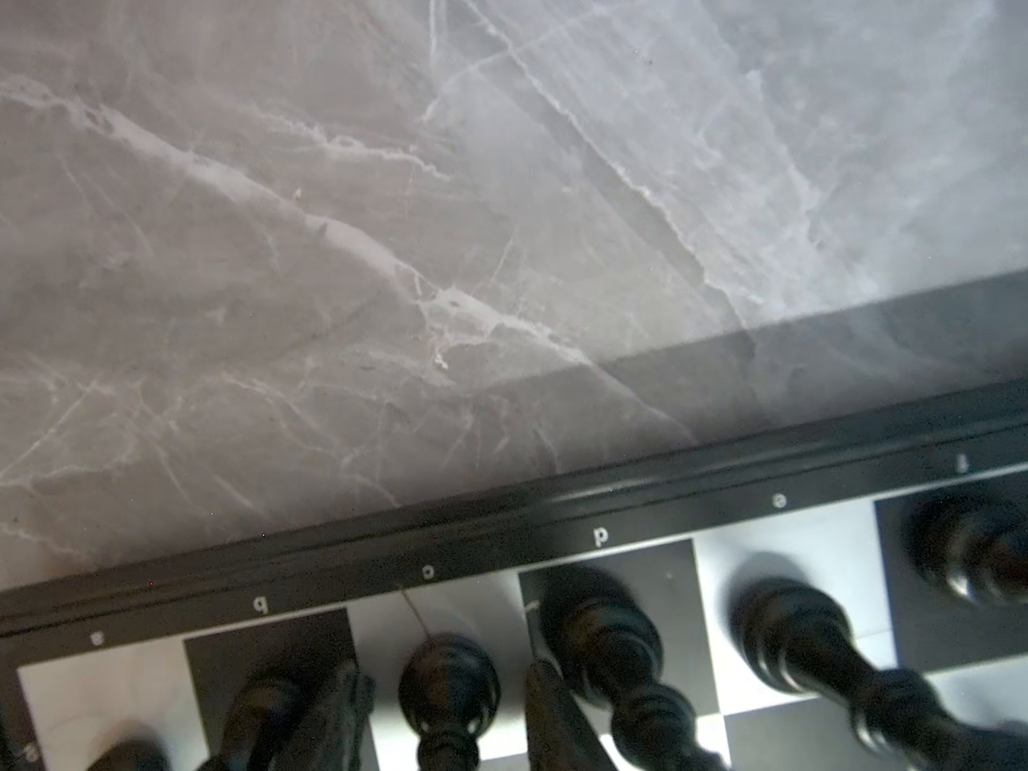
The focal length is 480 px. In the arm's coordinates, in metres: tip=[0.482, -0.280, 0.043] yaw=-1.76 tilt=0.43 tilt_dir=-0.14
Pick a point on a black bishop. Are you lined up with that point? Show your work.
Black bishop: at (448, 708)
Going straight down, the gripper lands at: (442, 693)
Gap right in the picture ≈ 0.002 m
Gap up in the picture ≈ 0.001 m
Picture right, in the arm's axes = (cos(yaw), sin(yaw)) = (cos(-1.76), sin(-1.76)) = (-0.188, -0.982)
Picture up, in the arm's axes = (-sin(yaw), cos(yaw)) = (0.982, -0.188)
Move = gap right * picture right + gap up * picture up = 0.002 * (-0.188, -0.982) + 0.001 * (0.982, -0.188) = (0.001, -0.002) m
New position = tip + move = (0.482, -0.280) + (0.001, -0.002) = (0.483, -0.282) m
Distance to move = sqrt(0.001^2 + (-0.002)^2) = 0.002 m
Lined up (within 0.02 m)? 0.002 < 0.02, so yes
